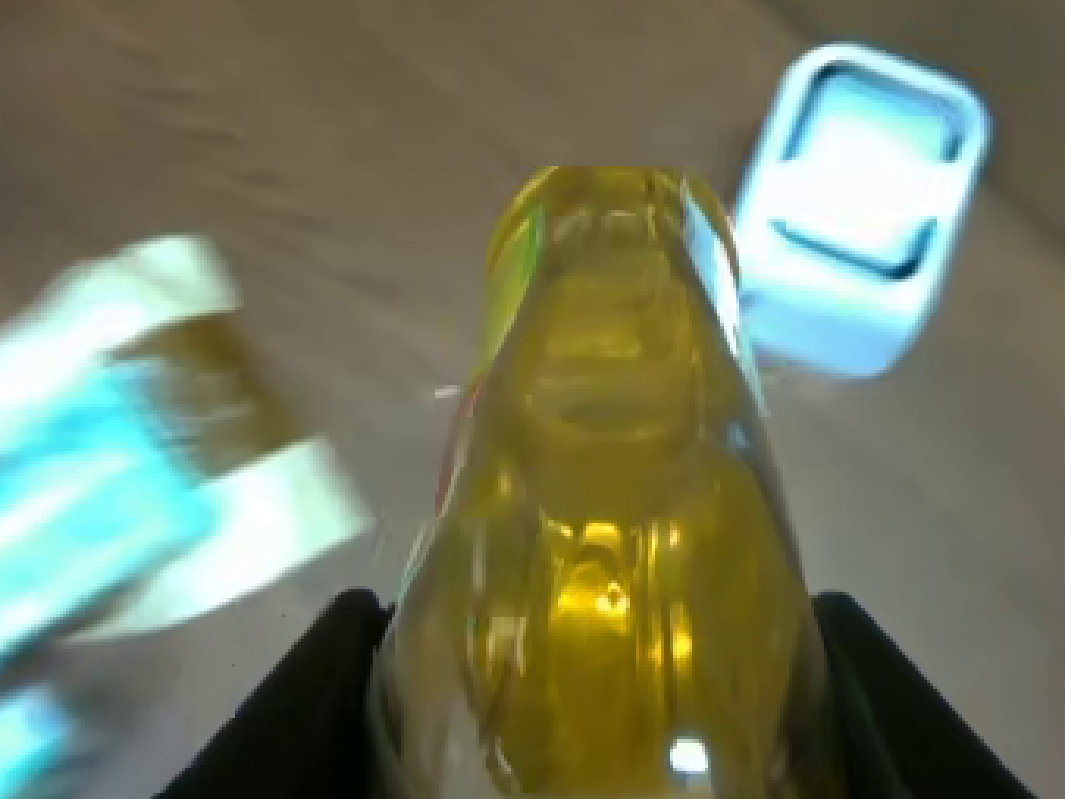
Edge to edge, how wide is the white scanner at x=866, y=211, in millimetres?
roughly 93 millimetres

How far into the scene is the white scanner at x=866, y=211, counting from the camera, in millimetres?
Maybe 425 millimetres.

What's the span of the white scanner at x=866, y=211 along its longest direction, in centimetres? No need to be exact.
It comes to about 14 centimetres.

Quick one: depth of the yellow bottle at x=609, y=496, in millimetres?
Around 89 millimetres.

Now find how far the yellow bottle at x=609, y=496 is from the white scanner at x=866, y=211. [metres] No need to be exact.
Straight line: 0.35 metres.

